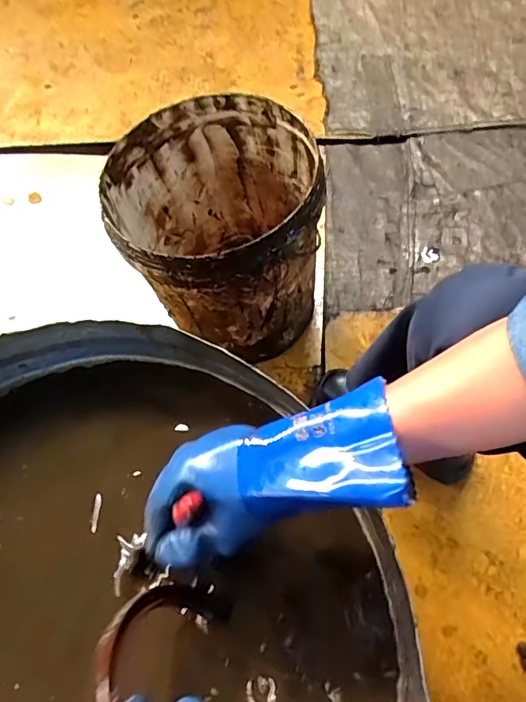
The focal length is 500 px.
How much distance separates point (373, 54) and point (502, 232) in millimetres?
480

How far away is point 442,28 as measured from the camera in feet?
3.28

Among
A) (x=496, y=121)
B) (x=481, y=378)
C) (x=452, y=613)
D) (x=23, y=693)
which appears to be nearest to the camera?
(x=481, y=378)

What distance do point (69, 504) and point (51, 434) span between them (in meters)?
0.08

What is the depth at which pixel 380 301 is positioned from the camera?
0.90 m

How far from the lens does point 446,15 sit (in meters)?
1.00

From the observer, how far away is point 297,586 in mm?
450

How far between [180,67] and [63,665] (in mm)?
1172

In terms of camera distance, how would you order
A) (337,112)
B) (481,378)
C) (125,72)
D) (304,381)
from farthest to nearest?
(125,72) → (337,112) → (304,381) → (481,378)

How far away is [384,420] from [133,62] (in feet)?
3.87

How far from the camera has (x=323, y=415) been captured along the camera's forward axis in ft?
1.19

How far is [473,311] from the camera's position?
38.5 cm

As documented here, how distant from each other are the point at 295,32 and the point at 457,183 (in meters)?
0.51

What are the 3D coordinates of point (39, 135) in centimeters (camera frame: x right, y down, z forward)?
(-49.6, -47.9, 111.2)

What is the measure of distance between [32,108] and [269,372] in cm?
85.9

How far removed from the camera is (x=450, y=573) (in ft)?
2.31

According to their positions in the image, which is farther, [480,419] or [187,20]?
[187,20]

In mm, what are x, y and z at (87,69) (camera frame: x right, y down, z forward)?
(-424, -679, 1209)

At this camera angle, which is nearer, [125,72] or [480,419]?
[480,419]

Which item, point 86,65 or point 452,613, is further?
point 86,65

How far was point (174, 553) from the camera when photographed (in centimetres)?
37.7

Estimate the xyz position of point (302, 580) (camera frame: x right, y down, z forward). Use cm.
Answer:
(3.5, 20.7, 45.2)

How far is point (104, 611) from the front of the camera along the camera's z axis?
0.45 meters
